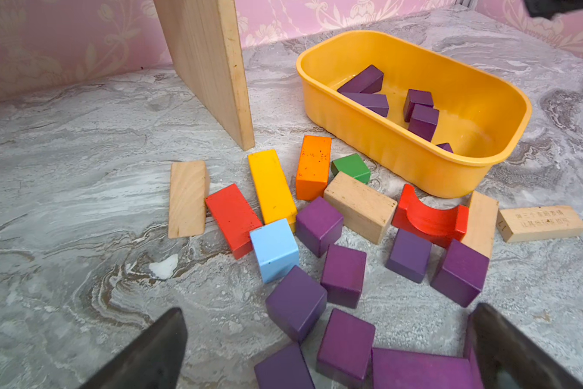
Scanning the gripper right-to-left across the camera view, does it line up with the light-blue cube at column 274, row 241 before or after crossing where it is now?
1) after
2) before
1)
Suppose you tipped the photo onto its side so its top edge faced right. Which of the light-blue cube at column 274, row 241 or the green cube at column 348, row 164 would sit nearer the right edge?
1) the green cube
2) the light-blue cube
1)
